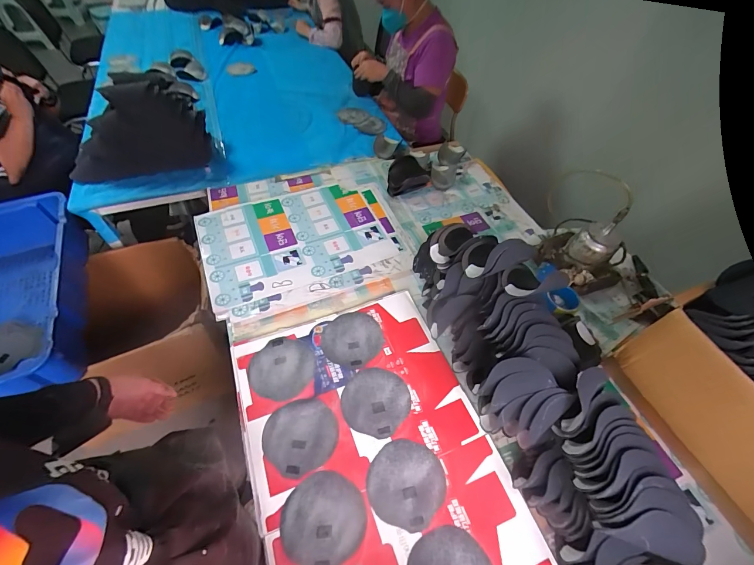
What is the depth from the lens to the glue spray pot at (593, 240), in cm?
90.4
